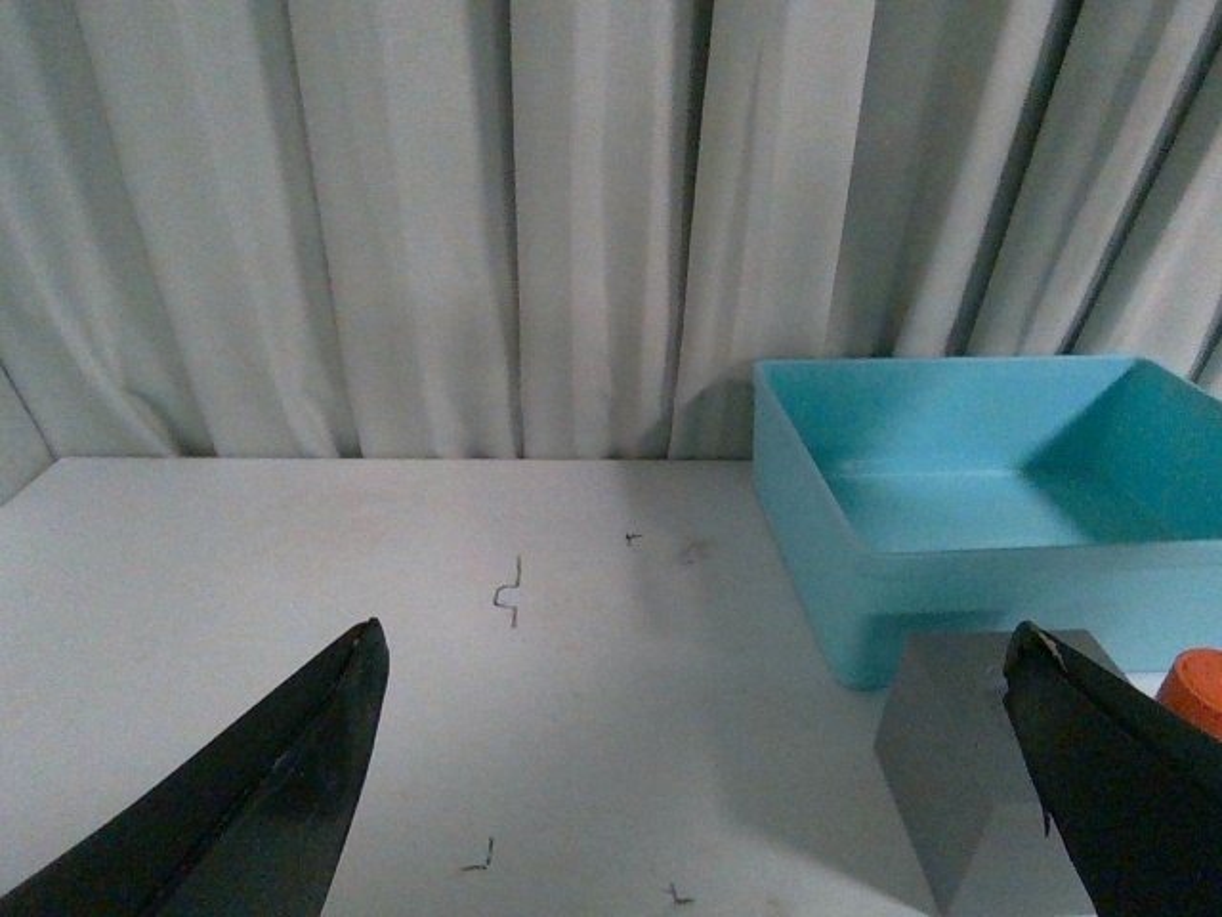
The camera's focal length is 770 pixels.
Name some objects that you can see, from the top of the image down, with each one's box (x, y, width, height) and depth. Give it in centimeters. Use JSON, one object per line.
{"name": "white curtain", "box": [0, 0, 1222, 499], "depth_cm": 51.9}
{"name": "teal plastic bin", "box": [754, 357, 468, 331], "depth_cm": 59.6}
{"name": "orange cap bottle", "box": [1157, 648, 65, 93], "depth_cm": 33.1}

